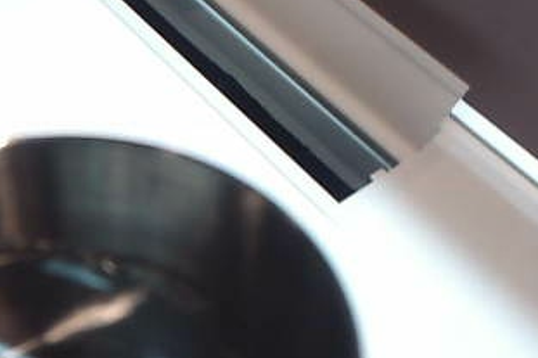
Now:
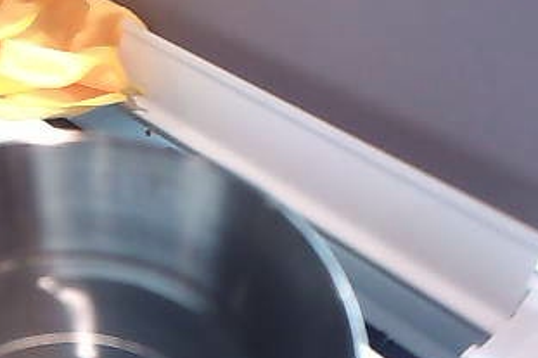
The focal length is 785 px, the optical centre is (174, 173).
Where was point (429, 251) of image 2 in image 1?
[360, 82]
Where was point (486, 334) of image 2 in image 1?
[394, 161]
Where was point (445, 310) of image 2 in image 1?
[363, 136]
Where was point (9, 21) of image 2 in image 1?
out of view
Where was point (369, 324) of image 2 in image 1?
[295, 138]
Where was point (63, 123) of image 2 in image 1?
out of view
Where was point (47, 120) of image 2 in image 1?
out of view
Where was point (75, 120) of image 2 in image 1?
out of view
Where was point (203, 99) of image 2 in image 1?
out of view
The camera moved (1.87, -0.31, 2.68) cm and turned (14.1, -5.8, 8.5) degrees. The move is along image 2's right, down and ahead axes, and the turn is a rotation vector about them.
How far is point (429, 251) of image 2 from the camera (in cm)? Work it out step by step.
In image 1: (360, 82)
Lens distortion: small
Without the rotation = (360, 82) rotated by (-14.1, 5.8, -8.5) degrees = (444, 242)
Parallax in x = 444 - 429 = 15 px
Pixels from centre = 444 - 174 = 270 px
Depth = (focal length × move right - pixels from centre × move ahead) / parallax = (785 × 1.87 - 270 × 2.68) / 15 = (1467.95 - 723.6) / 15 = 744.35 / 15 = 49.6 cm
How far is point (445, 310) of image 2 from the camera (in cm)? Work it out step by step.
In image 1: (363, 136)
Lens distortion: small
Without the rotation = (363, 136) rotated by (-14.1, 5.8, -8.5) degrees = (460, 297)
Parallax in x = 460 - 445 = 15 px
Pixels from centre = 460 - 174 = 286 px
Depth = (focal length × move right - pixels from centre × move ahead) / parallax = (785 × 1.87 - 286 × 2.68) / 15 = (1467.95 - 766.48) / 15 = 701.47 / 15 = 46.8 cm
